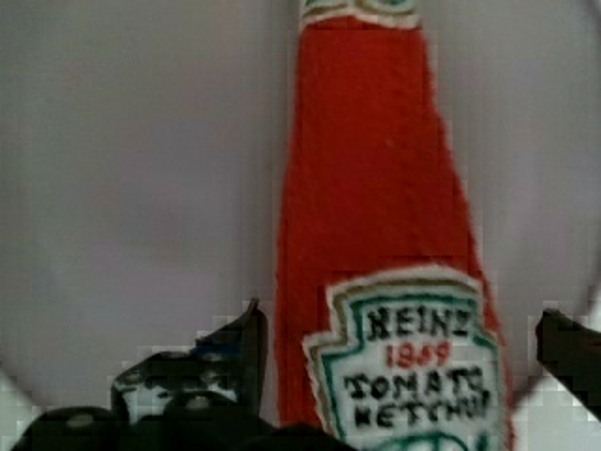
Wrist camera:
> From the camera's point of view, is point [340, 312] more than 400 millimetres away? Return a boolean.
False
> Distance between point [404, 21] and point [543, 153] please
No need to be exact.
Estimated: 76 millimetres.
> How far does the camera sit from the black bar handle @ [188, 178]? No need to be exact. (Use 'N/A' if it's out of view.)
N/A
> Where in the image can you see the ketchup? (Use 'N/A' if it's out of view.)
[380, 205]
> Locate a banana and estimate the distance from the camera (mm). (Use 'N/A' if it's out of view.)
N/A
